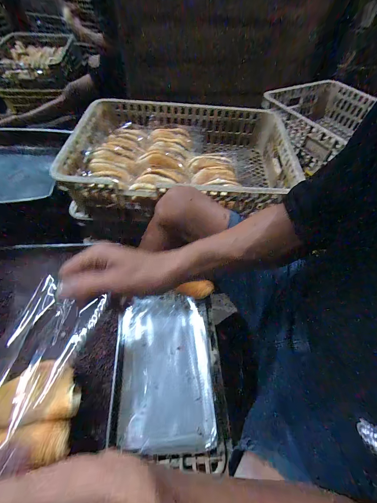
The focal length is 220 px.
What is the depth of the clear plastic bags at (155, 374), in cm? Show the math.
Edges: (165, 293), (165, 455)
True size ≈ 31.1 cm
Size in the image = 455 - 293 = 162 px
Depth = focal length · true size / size in the image = 220 · 31.1 / 162 = 42.2 cm
